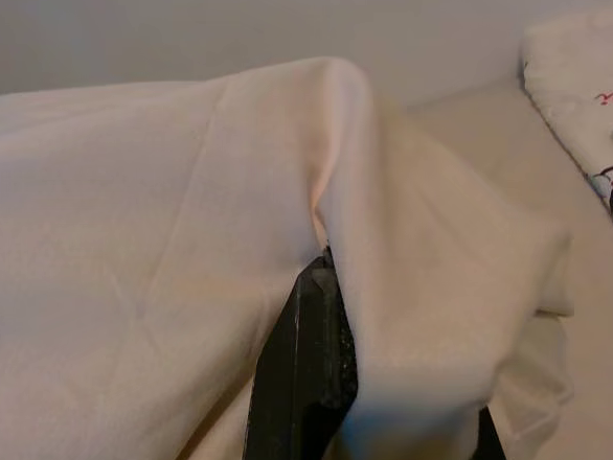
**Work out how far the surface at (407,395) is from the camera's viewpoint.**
Approx. 6.2cm

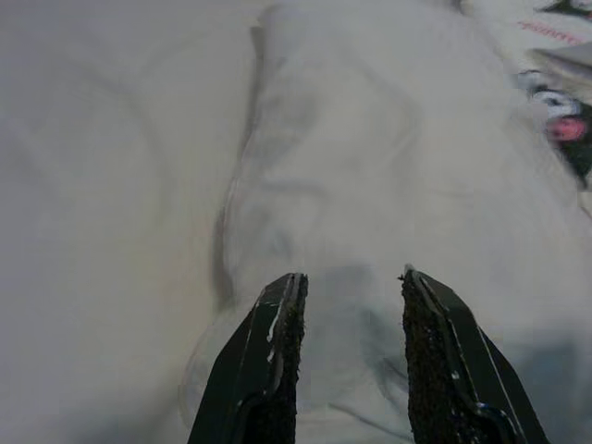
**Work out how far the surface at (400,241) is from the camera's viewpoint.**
Approx. 27.0cm

